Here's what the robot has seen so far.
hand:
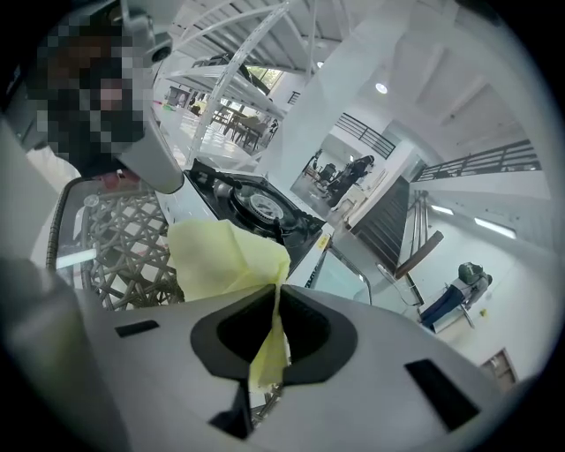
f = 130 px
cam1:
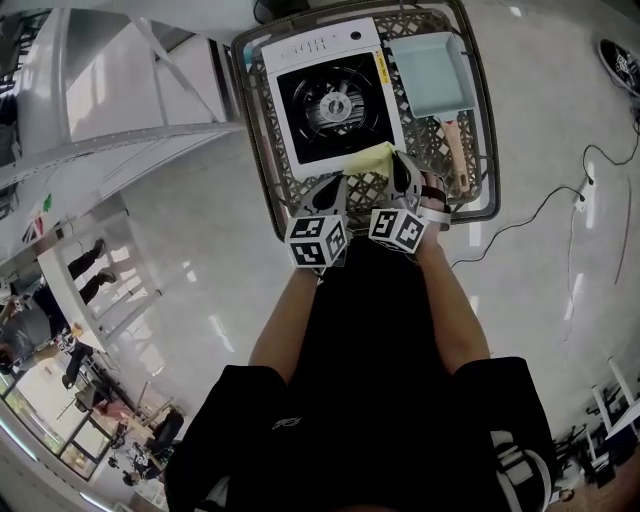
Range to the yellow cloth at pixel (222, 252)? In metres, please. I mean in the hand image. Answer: 0.11m.
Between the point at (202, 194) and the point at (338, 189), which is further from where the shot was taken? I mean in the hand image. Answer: The point at (338, 189).
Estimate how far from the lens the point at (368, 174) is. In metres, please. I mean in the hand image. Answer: 2.82m.
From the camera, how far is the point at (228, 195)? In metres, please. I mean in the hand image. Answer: 0.19m.
